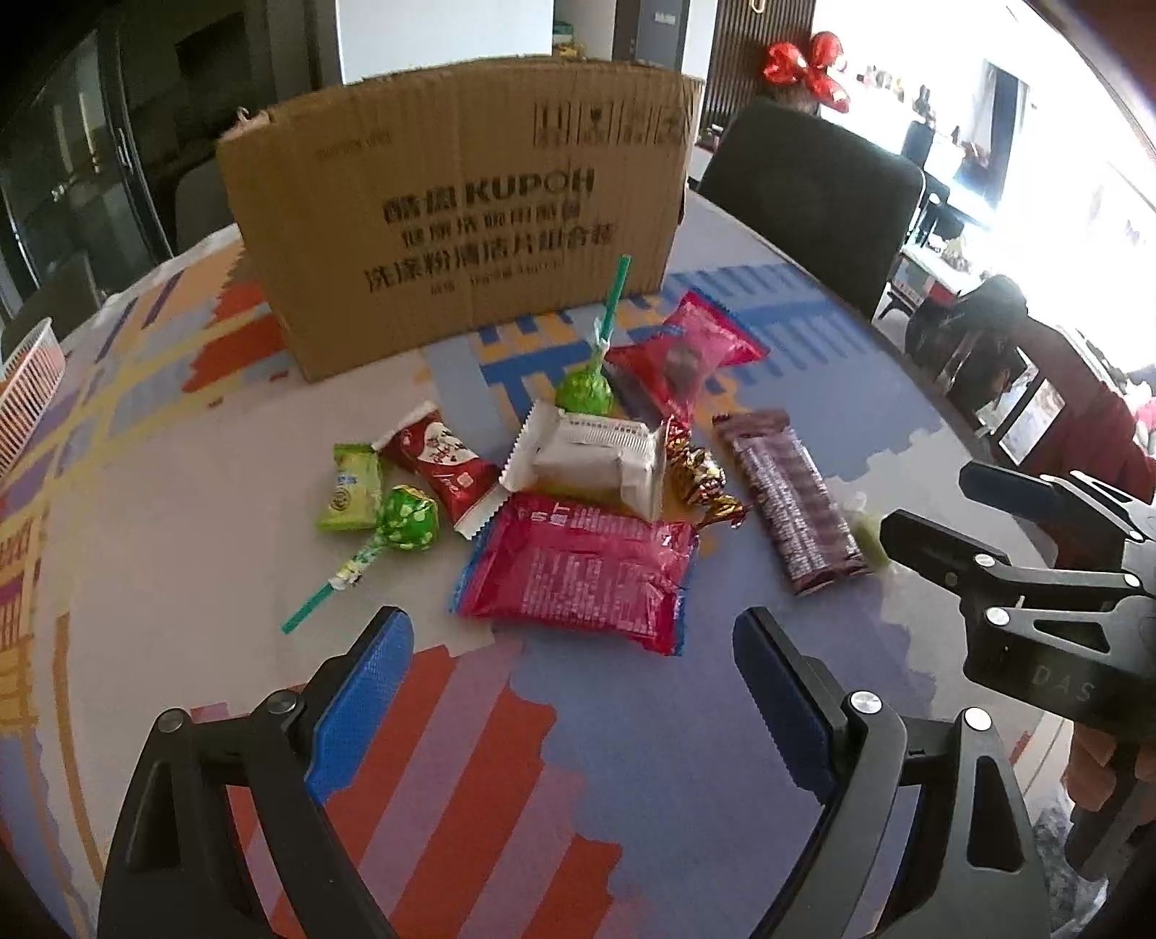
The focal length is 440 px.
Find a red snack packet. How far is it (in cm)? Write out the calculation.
Pixel: (555, 562)
Endpoints: (475, 549), (684, 590)
Size in pixels = √((684 - 475)² + (590 - 549)²) = 213 px
True size ≈ 7.9 cm
Depth = focal length · true size / size in pixels = 440 · 7.9 / 213 = 16.3 cm
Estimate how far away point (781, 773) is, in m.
0.125
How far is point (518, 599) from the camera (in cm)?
14.8
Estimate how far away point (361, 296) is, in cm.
18.7
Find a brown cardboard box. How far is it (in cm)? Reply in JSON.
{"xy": [407, 210], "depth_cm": 16.1}
